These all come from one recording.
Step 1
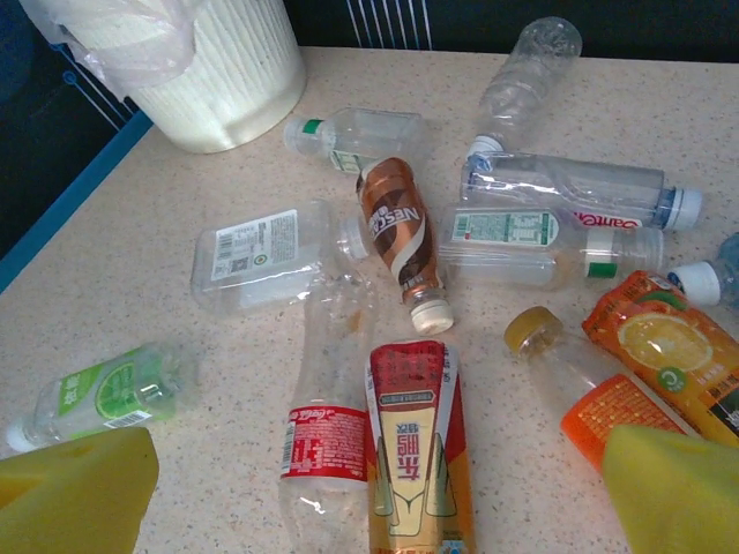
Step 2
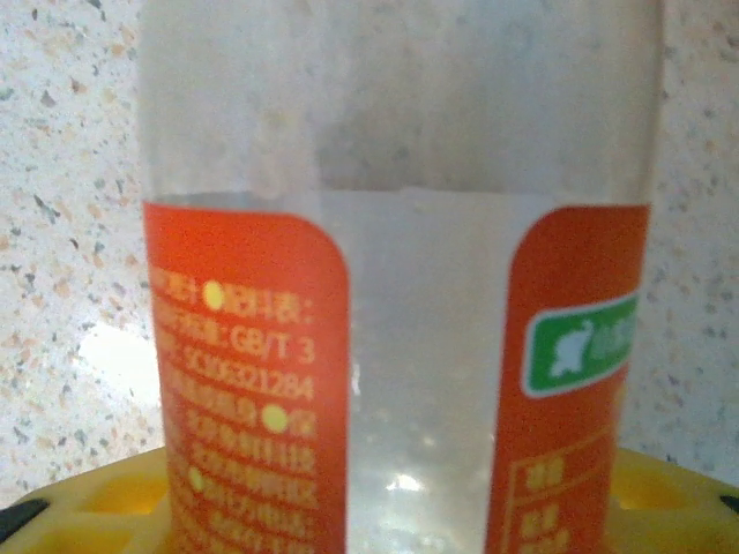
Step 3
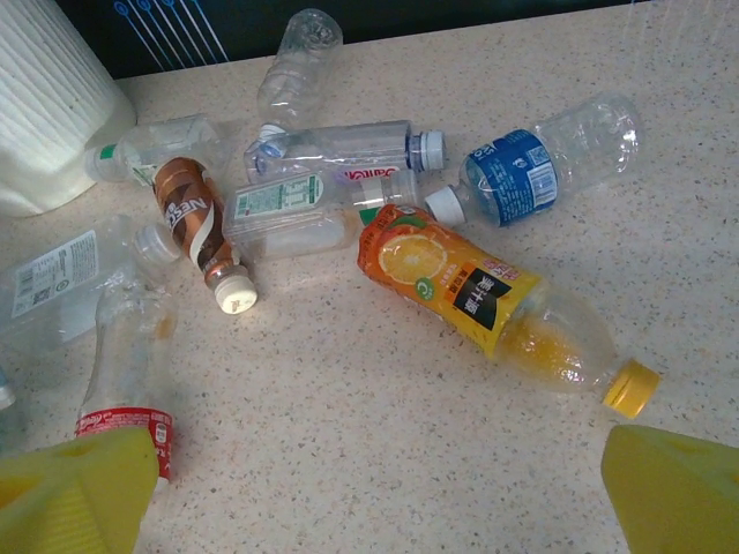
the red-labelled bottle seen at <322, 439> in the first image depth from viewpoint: 29.4 centimetres
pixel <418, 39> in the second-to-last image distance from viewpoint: 8.4 centimetres
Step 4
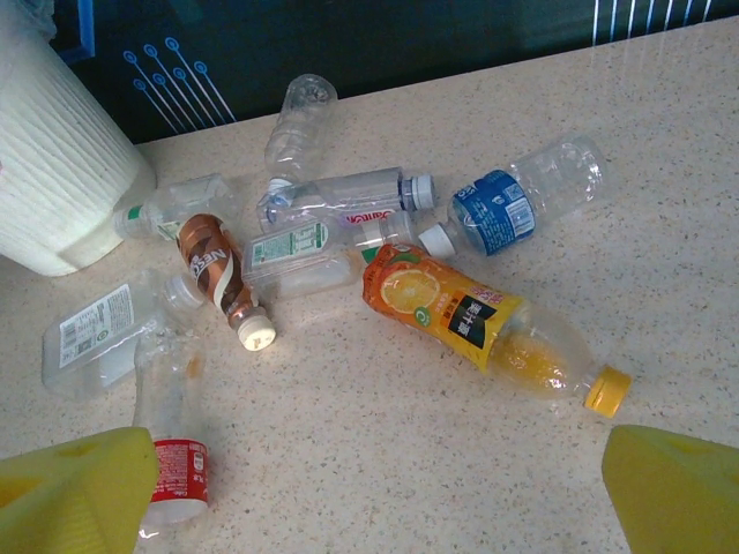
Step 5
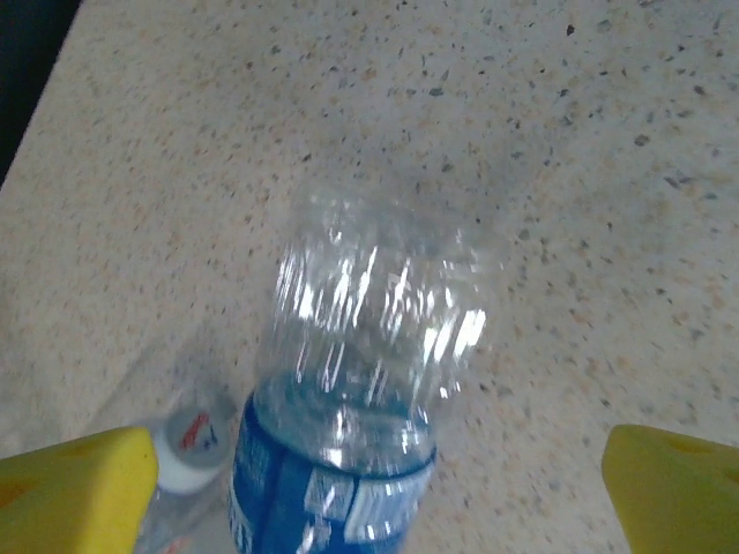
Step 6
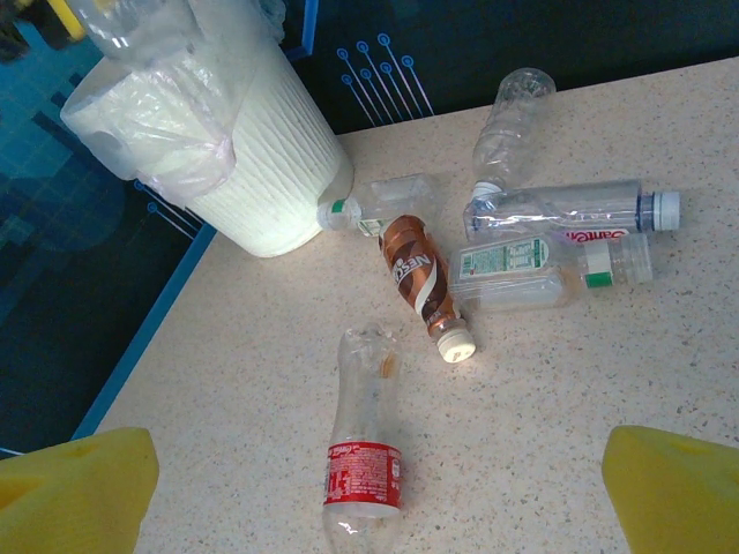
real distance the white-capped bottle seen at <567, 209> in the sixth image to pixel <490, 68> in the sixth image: 28.6 centimetres
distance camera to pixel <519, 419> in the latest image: 36.9 centimetres
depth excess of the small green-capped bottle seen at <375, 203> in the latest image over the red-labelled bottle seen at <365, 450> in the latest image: 18.1 centimetres
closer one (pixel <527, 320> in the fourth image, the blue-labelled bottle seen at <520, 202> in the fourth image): Pixel <527, 320> in the fourth image
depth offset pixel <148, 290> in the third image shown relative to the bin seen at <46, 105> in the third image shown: -8.9 centimetres
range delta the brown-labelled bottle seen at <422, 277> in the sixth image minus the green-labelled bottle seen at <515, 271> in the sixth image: 5.7 centimetres
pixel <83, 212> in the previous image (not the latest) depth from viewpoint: 25.5 centimetres
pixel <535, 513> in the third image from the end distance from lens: 29.3 centimetres
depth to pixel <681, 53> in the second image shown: 8.1 centimetres
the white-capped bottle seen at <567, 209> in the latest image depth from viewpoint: 39.6 centimetres
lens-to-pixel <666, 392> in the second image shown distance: 9.3 centimetres
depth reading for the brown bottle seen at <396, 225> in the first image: 38.1 centimetres
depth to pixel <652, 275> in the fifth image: 13.3 centimetres
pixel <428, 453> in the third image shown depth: 29.5 centimetres
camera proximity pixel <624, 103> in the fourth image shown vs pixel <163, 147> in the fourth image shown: Pixel <624, 103> in the fourth image shown
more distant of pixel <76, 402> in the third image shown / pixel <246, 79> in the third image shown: Pixel <246, 79> in the third image shown
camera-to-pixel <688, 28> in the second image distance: 8.1 centimetres
